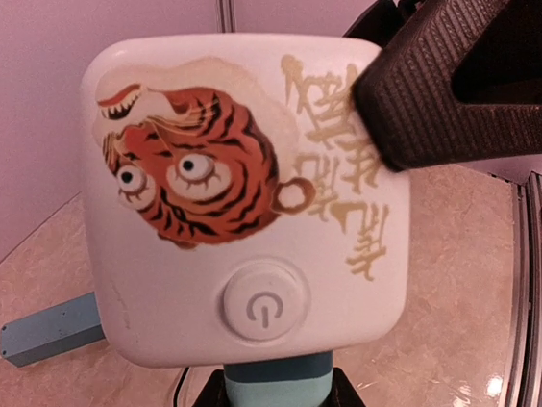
**Work out how far the surface at x=236, y=65 is from the camera's viewpoint.
Options: 27mm | 87mm | 48mm | 15mm**
48mm

**Which is the far one, the surface at x=423, y=375 or the surface at x=11, y=208?
Options: the surface at x=423, y=375 | the surface at x=11, y=208**
the surface at x=11, y=208

**Can you estimate how far the surface at x=55, y=392 is from the surface at x=36, y=347?
Options: 106mm | 55mm | 29mm**
55mm

**Given the surface at x=41, y=298 and the surface at x=190, y=16, return the one farther from the camera.
Options: the surface at x=41, y=298 | the surface at x=190, y=16**
the surface at x=190, y=16

**Depth of the surface at x=55, y=392 from the viewer?
Options: 289mm | 143mm**
289mm

**I'd like the distance from the camera to the surface at x=36, y=347.
Options: 156mm | 578mm | 301mm | 1111mm**
301mm

